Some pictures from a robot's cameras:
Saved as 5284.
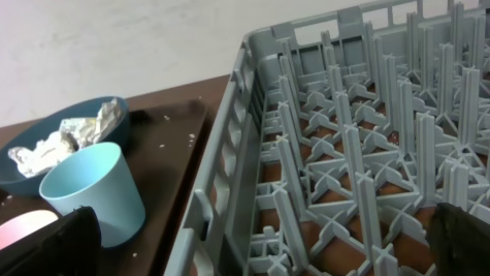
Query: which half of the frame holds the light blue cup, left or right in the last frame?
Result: left
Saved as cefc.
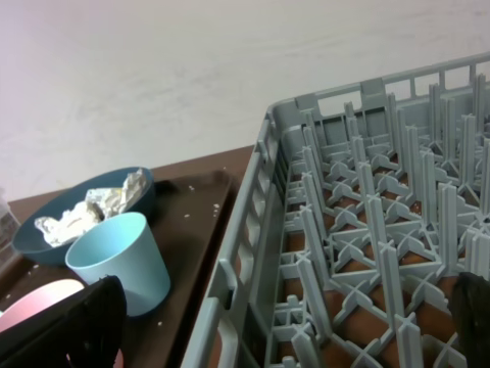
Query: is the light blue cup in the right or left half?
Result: left
